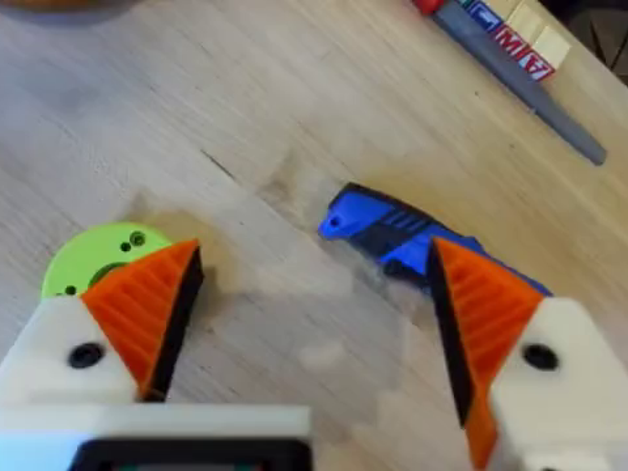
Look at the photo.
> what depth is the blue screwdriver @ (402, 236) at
I'd estimate 33.3 cm.
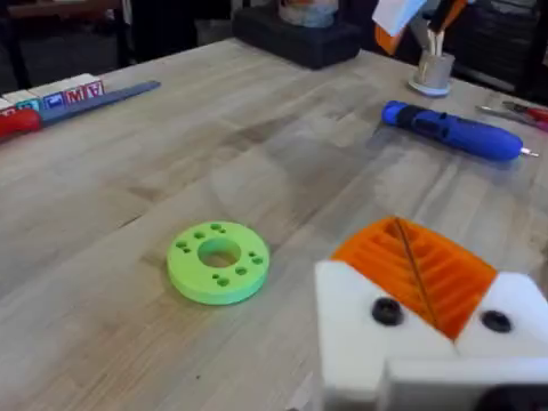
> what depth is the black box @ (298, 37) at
I'd estimate 79.7 cm.
